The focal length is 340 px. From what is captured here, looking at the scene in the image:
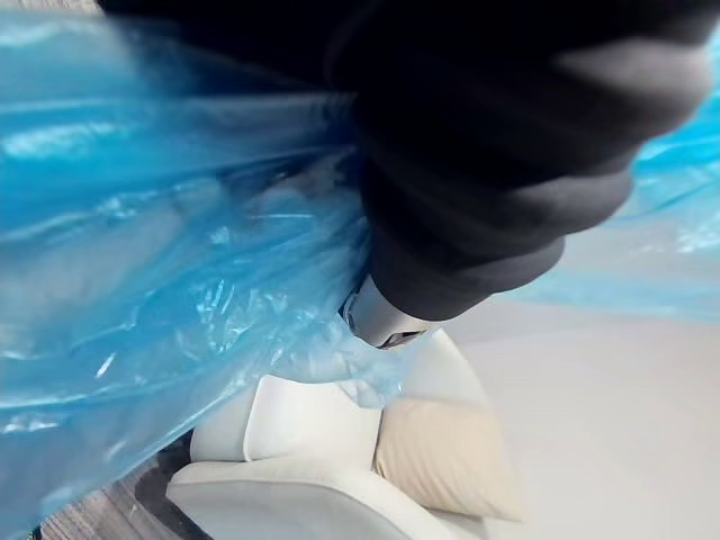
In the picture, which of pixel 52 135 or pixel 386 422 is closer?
pixel 52 135

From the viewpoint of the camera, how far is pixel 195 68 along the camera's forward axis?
0.067 meters

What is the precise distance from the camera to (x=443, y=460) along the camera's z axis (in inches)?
33.36

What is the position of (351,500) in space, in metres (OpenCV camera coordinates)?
(-0.025, 0.307, 0.478)

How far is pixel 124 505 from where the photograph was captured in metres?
0.668

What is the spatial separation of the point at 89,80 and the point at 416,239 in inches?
2.92

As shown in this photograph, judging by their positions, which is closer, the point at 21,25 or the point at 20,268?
the point at 21,25

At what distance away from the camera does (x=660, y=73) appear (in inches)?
1.57

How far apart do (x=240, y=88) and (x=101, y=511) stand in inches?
34.27

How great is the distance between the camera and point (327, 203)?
0.098m

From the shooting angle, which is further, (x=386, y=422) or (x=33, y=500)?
(x=386, y=422)

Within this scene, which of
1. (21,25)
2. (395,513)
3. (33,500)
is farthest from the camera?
(395,513)

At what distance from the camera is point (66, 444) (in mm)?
125

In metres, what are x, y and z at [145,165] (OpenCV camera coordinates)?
(-0.054, -0.028, 0.082)

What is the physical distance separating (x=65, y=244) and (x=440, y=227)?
95mm

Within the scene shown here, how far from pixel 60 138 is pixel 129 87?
0.064 feet

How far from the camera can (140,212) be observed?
0.294ft

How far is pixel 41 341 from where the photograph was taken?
0.102 m

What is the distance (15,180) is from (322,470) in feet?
1.800

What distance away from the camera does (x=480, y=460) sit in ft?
2.796

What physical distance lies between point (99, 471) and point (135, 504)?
0.753m

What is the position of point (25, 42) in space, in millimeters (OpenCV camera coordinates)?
(-67, -47, 64)

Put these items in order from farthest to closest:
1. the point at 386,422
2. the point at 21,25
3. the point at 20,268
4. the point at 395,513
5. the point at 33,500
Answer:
the point at 386,422, the point at 395,513, the point at 33,500, the point at 20,268, the point at 21,25
